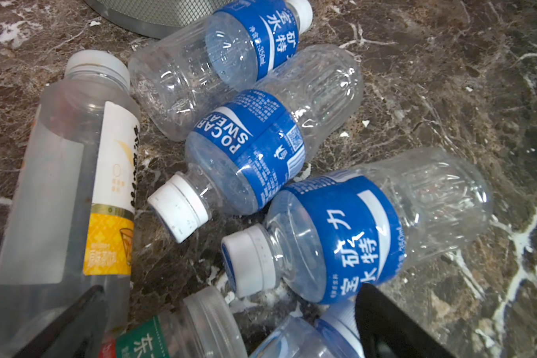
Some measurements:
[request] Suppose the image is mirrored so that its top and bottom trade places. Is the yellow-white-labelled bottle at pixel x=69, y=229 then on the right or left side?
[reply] Left.
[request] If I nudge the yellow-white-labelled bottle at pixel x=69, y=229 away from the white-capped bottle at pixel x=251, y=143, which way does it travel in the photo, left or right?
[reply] Left.
